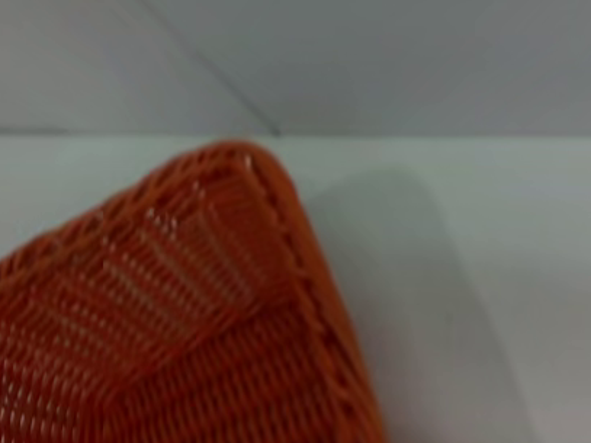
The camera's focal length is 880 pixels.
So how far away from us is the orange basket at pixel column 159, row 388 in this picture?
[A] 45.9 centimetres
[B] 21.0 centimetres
A
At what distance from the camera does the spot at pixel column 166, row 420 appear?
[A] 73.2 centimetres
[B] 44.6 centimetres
B
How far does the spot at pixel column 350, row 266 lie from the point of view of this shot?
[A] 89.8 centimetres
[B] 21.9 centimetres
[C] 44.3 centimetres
C
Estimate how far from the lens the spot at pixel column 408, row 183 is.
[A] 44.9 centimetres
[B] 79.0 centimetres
A
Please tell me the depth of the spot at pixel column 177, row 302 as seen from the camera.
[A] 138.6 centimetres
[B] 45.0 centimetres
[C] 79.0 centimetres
B
